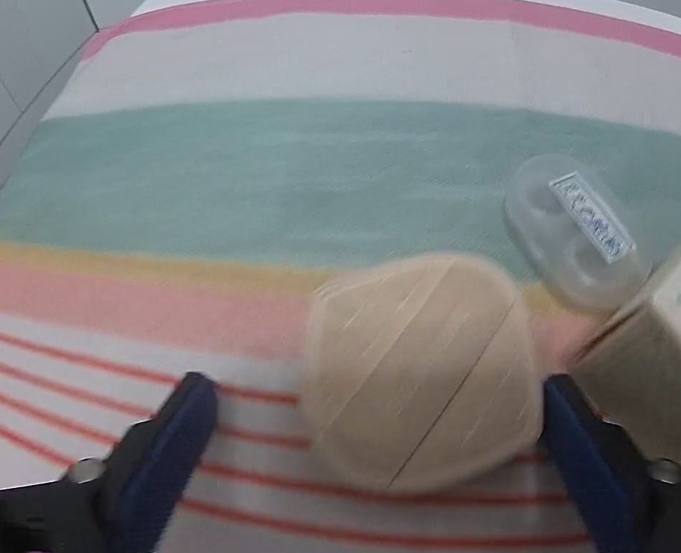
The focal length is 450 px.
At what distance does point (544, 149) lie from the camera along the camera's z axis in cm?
16.1

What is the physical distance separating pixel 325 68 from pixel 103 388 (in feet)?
0.556

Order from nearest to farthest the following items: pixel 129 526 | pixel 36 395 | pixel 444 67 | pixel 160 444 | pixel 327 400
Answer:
pixel 129 526 < pixel 160 444 < pixel 327 400 < pixel 36 395 < pixel 444 67

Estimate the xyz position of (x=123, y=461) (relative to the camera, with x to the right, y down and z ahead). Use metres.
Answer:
(-0.045, 0.038, 0.077)

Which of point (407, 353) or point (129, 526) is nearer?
point (129, 526)

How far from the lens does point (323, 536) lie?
0.106 meters

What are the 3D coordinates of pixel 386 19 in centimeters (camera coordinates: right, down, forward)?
(2.3, -14.3, 21.7)

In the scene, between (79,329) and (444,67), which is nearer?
(79,329)

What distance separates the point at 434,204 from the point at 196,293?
0.288 ft

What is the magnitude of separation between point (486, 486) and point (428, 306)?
53mm

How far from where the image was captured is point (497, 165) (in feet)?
0.520

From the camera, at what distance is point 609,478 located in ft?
0.224

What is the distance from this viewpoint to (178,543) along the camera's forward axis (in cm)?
10.7

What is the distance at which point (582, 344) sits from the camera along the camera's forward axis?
0.400 feet

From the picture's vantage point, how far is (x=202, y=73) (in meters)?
0.209

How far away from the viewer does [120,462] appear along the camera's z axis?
3.01 inches

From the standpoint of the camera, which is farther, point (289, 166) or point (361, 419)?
point (289, 166)

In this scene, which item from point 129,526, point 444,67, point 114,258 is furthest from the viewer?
point 444,67

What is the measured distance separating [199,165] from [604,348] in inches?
6.33

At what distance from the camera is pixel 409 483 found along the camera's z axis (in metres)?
0.097

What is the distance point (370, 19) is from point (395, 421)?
21.2 cm

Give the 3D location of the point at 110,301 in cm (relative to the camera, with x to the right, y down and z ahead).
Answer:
(-8.4, 1.0, 14.8)

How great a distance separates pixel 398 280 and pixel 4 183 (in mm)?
223
